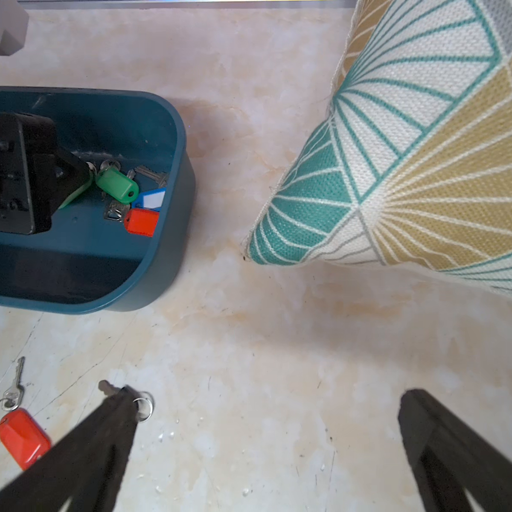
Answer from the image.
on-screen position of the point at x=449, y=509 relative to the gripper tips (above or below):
Below.
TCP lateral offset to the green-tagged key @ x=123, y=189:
135 millimetres to the left.
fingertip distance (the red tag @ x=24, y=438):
227 millimetres.
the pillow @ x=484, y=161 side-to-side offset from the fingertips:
92 millimetres to the right.
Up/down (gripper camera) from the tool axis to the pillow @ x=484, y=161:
Up.
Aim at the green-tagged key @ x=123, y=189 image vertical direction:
Up.
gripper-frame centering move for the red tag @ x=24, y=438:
179 millimetres to the left, then 122 millimetres down.
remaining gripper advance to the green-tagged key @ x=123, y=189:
203 millimetres.
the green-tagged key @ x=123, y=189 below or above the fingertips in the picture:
Above.
